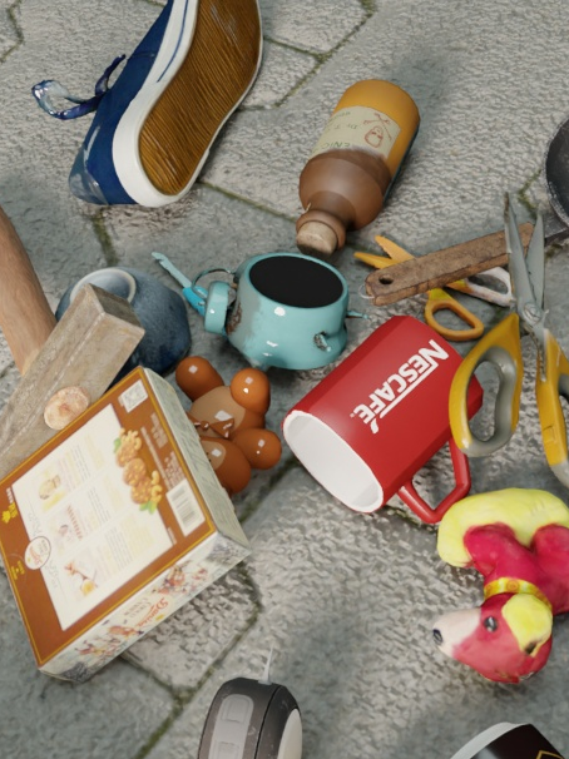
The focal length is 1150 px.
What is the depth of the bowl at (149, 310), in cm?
84.6
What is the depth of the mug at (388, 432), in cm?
73.2
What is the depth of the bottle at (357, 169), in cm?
87.8
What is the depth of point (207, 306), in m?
0.854
